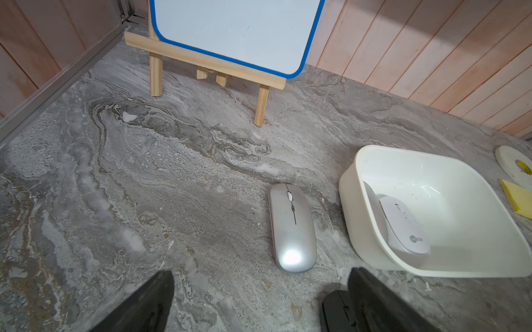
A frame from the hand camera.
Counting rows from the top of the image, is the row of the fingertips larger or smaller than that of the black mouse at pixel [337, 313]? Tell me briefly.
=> The row number is smaller for the fingertips.
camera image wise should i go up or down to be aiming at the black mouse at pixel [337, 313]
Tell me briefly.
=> Looks like down.
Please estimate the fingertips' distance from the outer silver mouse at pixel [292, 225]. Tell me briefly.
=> 14.2 centimeters.
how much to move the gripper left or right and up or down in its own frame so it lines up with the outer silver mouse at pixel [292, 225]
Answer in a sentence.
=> The alignment correction needed for the outer silver mouse at pixel [292, 225] in the end effector's frame is 3.9 centimeters to the right and 7.4 centimeters down.
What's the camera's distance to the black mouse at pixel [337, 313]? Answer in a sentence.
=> The black mouse at pixel [337, 313] sits about 20.0 centimeters away.
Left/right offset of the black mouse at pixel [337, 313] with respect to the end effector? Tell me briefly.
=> Best guess: 8.1 centimeters to the right.
